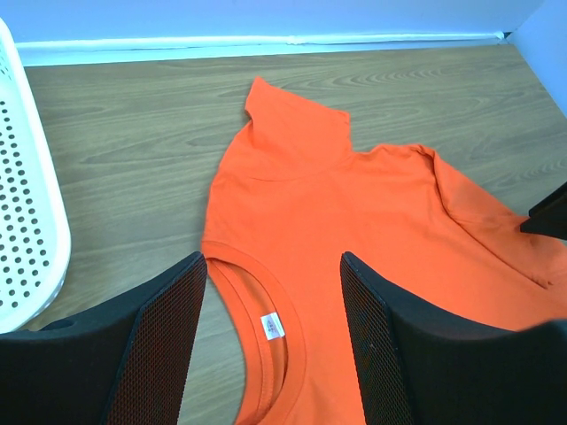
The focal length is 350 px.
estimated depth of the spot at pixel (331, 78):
22.2 inches
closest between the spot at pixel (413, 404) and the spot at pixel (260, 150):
the spot at pixel (413, 404)
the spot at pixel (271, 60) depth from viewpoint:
21.3 inches
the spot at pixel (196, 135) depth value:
17.7 inches
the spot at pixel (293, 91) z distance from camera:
20.8 inches
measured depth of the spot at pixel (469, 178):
22.1 inches
